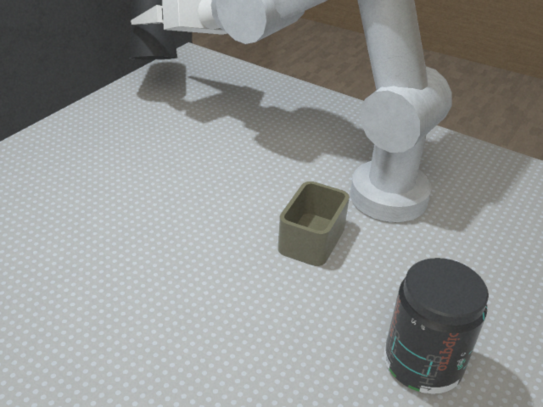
farther from lens, the point at (362, 149) or the jar at (435, 325) = point at (362, 149)
farther from lens, the point at (298, 6) or the point at (119, 153) = point at (119, 153)
farther from lens, the point at (225, 86) or the bin at (316, 215) = point at (225, 86)
farther from lens, the point at (488, 348) or the point at (361, 42) = point at (361, 42)
the bin at (316, 215) → the jar at (435, 325) length (mm) = 308
